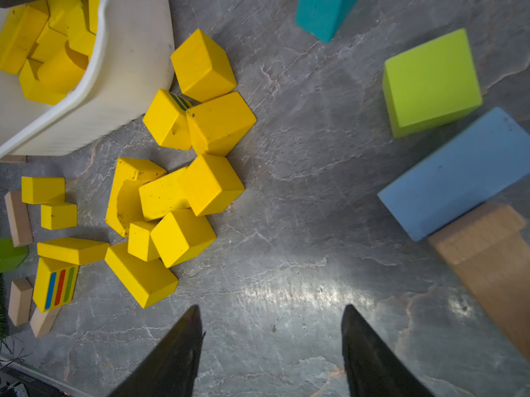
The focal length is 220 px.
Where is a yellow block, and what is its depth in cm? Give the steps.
Pixel: (147, 279)
Edge pixels: (120, 244), (163, 298)
Size in pixels = sqrt((163 - 120)^2 + (298 - 244)^2) = 69 px
Actual size ≈ 6.1 cm
Depth = focal length * actual size / size in pixels = 220 * 6.1 / 69 = 19.4 cm
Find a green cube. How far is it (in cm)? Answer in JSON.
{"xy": [432, 93], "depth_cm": 9.5}
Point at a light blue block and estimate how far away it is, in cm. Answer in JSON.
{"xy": [494, 153], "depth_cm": 9.8}
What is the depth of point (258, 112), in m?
0.163
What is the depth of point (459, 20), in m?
0.113
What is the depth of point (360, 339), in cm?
8.0
